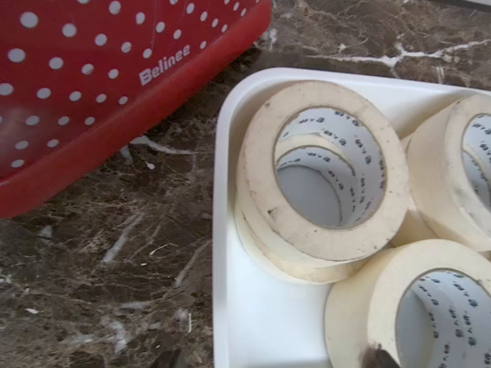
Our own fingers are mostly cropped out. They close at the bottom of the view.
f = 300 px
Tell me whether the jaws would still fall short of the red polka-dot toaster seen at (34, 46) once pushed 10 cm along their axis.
No.

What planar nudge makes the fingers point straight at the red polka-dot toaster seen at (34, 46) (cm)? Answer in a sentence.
In the plane perpendicular to the gripper's axis, the tool must move to align with the red polka-dot toaster seen at (34, 46) by 10.4 cm to the left and 8.4 cm up.

